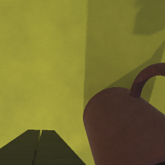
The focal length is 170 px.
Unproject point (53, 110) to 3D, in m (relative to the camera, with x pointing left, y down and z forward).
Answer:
(0.034, 0.032, 0.190)

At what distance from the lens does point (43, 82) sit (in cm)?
18.0

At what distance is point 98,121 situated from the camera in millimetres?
148

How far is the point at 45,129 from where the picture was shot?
19.5cm

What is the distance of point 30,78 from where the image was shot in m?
0.177

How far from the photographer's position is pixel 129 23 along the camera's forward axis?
176 mm

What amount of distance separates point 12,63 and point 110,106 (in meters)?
0.107

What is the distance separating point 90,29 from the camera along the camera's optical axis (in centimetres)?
17.2

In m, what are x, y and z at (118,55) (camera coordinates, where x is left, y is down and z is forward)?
(-0.036, -0.028, 0.183)

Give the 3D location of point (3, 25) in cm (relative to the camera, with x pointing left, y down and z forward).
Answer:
(7.7, -5.6, 15.9)

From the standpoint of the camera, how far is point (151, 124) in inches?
4.52

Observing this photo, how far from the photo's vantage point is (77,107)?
0.193 meters

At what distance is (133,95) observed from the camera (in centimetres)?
16.4
